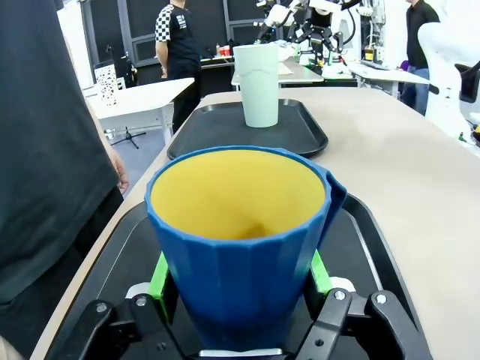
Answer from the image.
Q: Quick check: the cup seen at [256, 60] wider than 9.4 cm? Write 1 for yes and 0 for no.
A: 0
